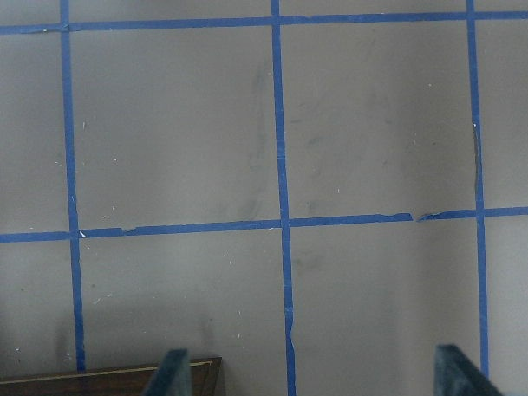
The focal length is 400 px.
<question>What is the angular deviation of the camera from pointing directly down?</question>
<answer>about 1 degree</answer>
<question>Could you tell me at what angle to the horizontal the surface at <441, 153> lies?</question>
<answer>about 0 degrees</answer>
